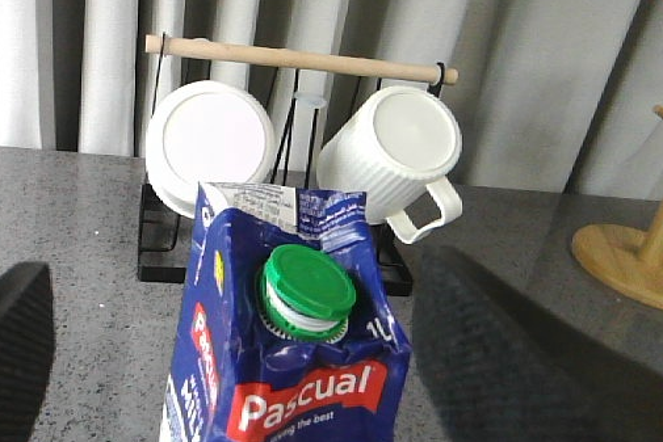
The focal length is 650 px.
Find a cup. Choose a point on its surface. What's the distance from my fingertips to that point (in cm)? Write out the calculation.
Where the fingertips would meet: at (242, 321), depth ~ 11.6 cm
Cup: at (395, 151), depth ~ 45.0 cm
Forward = object depth - fingertip depth = 45.0 - 11.6 = 33.4 cm
Right of the fingertips ~ 10.5 cm
Down from the fingertips ~ -2.3 cm
Distance = sqrt(forward**2 + right**2 + down**2) = sqrt(33.4**2 + 10.5**2 + (-2.3)**2) = 35.1 cm
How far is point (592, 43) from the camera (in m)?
0.671
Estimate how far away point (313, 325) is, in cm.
19.8
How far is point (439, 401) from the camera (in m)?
0.107
